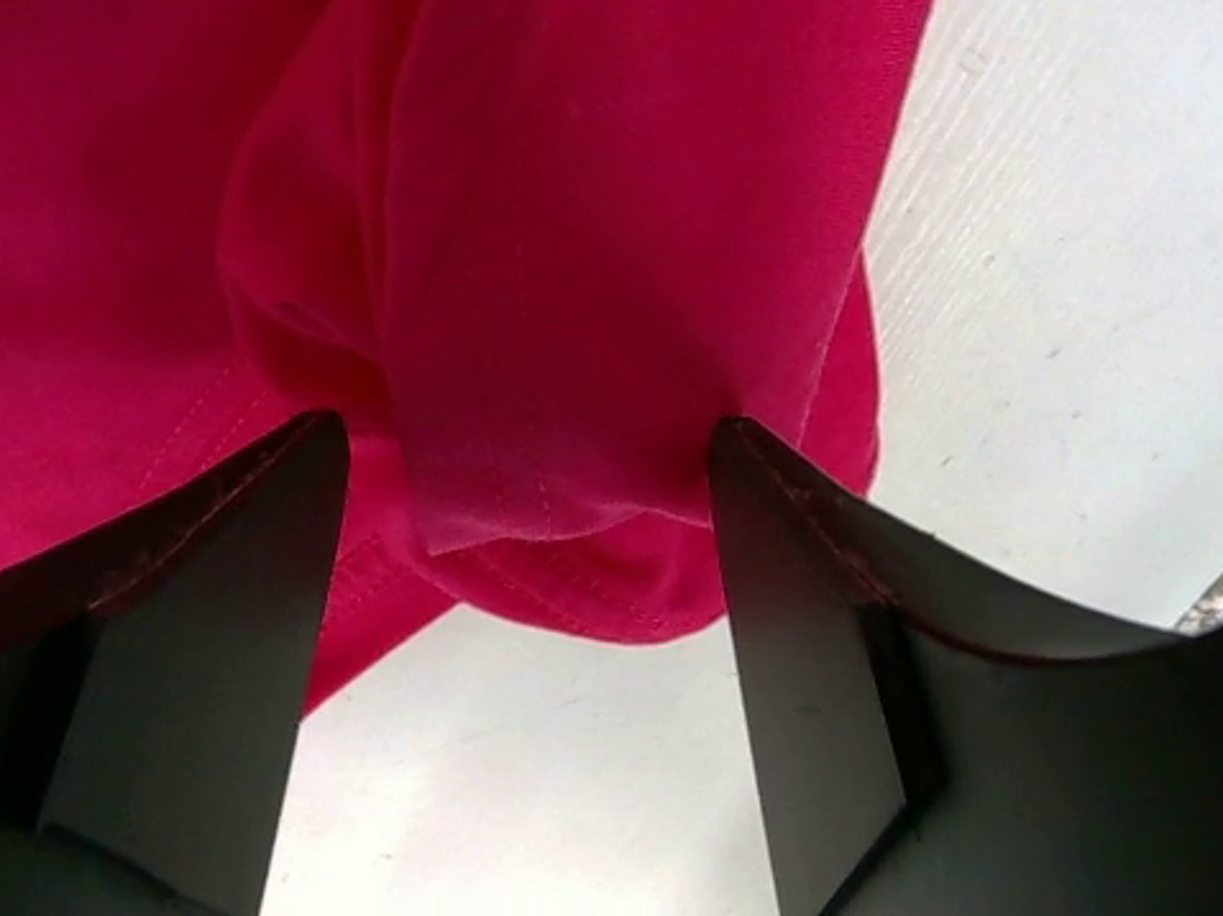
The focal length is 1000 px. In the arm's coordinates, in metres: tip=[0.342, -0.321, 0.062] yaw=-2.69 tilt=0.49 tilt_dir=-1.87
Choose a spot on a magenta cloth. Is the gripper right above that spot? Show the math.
Magenta cloth: pixel (418, 62)
Where the gripper would land: (528, 434)
Error right in the picture ≈ -0.012 m
Error up in the picture ≈ 0.057 m
Picture right, in the arm's axes = (cos(yaw), sin(yaw)) = (cos(-2.69), sin(-2.69)) = (-0.900, -0.436)
Picture up, in the arm's axes = (-sin(yaw), cos(yaw)) = (0.436, -0.900)
Move = error right × picture right + error up × picture up = -0.012 × (-0.900, -0.436) + 0.057 × (0.436, -0.900) = (0.036, -0.046) m
Target = tip + move = (0.342, -0.321) + (0.036, -0.046) = (0.378, -0.367) m
Distance to move = √(0.036² + (-0.046)²) = 0.058 m
Lined up (within 0.02 m)? 0.058 ≥ 0.02, so no
